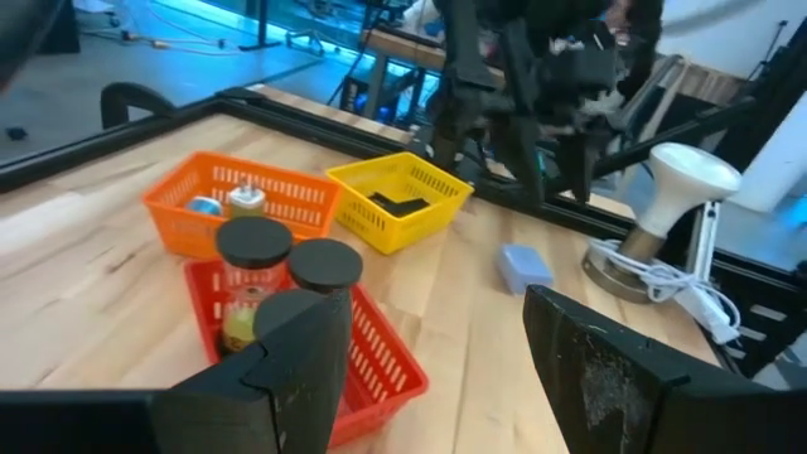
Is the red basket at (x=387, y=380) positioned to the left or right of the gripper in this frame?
Should be left.
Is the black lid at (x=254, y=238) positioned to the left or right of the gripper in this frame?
Should be left.
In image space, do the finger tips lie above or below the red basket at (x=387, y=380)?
The finger tips appear above the red basket at (x=387, y=380) in the photo.
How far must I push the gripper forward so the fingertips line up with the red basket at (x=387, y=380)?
Approximately 5.0 inches.
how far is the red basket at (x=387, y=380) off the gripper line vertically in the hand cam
I'd say 5.2 inches down.
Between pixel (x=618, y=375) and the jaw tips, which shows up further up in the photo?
The jaw tips are further up in the photo.
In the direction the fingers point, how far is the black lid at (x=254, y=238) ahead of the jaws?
5.3 inches from the fingertips.
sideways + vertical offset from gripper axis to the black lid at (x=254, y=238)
Move 4.1 inches left and 1.3 inches down.
